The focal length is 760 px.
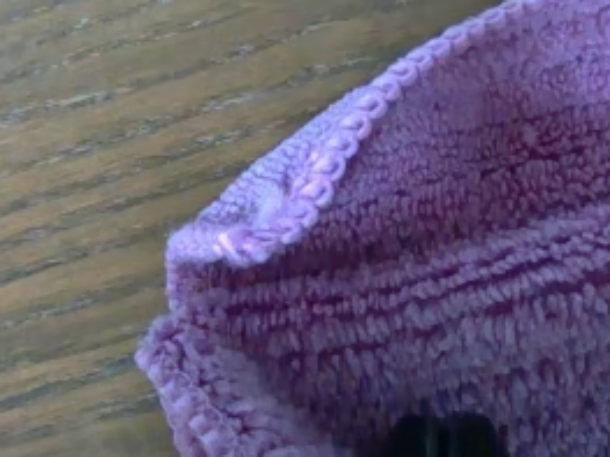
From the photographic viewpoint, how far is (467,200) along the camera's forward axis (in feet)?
0.325

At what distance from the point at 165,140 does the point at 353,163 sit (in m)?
0.035

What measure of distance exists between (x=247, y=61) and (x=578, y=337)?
6.5cm

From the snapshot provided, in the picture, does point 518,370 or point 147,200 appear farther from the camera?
point 147,200

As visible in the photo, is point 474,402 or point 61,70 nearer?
point 474,402

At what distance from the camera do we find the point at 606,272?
92 mm

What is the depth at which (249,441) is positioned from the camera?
3.75 inches

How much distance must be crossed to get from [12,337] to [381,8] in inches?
2.89

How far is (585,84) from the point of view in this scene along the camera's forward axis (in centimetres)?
9.7

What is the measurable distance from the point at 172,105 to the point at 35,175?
2.4cm

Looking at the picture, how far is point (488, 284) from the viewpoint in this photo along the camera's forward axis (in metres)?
0.096

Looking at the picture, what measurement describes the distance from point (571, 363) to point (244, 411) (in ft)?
0.136

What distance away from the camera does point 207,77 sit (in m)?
0.120

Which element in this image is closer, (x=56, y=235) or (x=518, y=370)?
(x=518, y=370)

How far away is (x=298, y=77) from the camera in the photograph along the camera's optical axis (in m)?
0.117

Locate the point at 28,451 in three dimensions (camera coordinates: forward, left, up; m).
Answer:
(0.116, 0.038, -0.031)

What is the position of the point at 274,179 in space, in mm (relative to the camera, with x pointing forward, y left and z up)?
(104, 4, 7)

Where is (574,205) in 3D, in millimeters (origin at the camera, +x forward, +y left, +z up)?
(96, -36, 3)

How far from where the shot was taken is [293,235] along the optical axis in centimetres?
9.9

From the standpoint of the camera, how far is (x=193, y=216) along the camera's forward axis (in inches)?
4.58

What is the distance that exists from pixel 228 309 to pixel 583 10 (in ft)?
0.205
